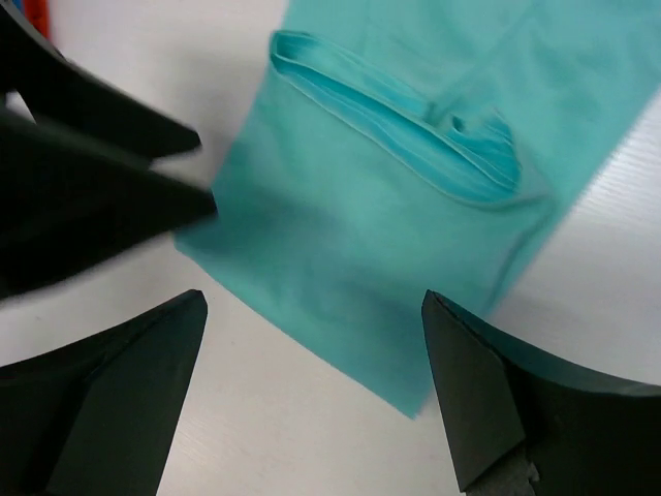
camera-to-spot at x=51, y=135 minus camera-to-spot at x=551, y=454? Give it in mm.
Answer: around 74 millimeters
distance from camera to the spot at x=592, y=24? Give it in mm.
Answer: around 212 millimeters
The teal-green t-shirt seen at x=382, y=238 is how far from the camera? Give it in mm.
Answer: around 277 millimeters
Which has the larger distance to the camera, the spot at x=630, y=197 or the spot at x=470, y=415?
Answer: the spot at x=630, y=197
